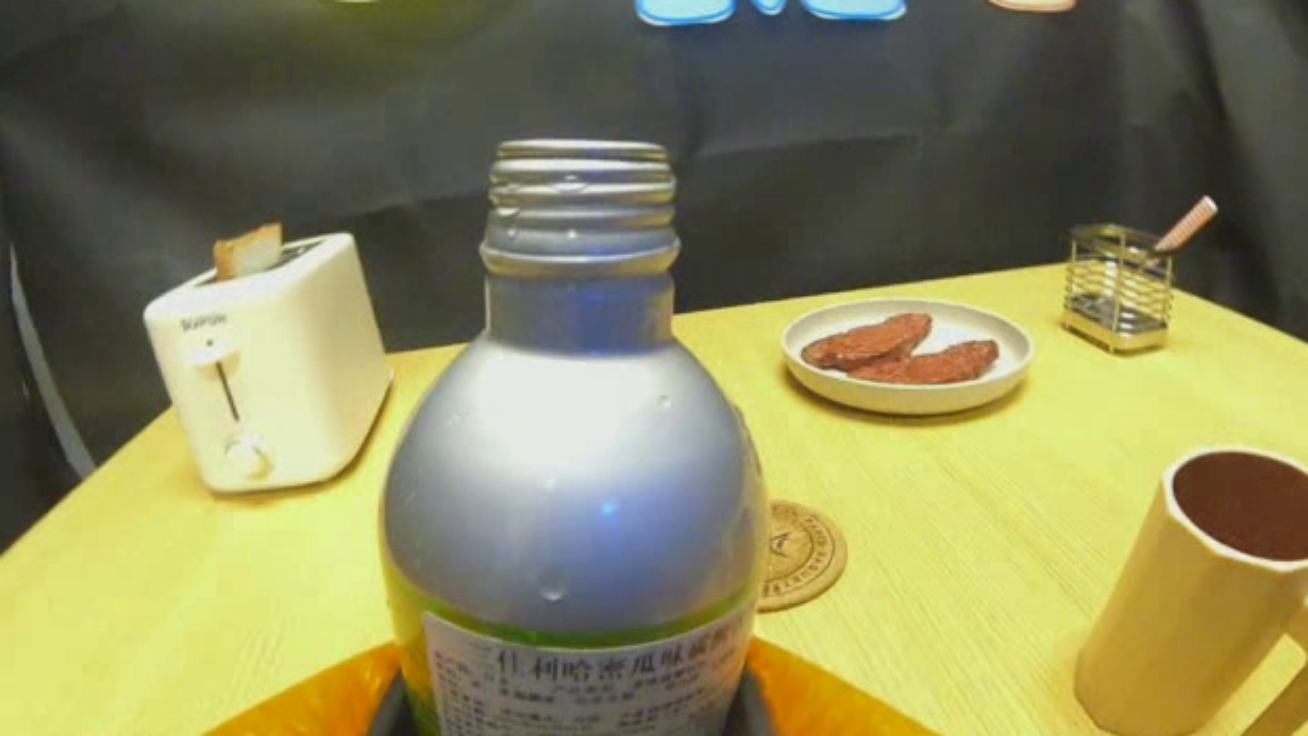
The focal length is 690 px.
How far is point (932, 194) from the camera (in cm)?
72.7
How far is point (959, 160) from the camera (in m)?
0.715
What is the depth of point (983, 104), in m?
0.693
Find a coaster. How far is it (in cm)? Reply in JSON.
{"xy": [800, 554], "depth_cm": 30.6}
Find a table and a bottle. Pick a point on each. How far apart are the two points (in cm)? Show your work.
Table: pixel (1016, 579), depth ≈ 25.8 cm
Bottle: pixel (570, 514), depth ≈ 8.5 cm
Offset in the image plane ≈ 22.4 cm
Depth offset = 25.8 - 8.5 = 17.3 cm
Straight-line distance = √(offset in the image plane² + depth offset²) = √(22.4² + 17.3²) = 28.3 cm
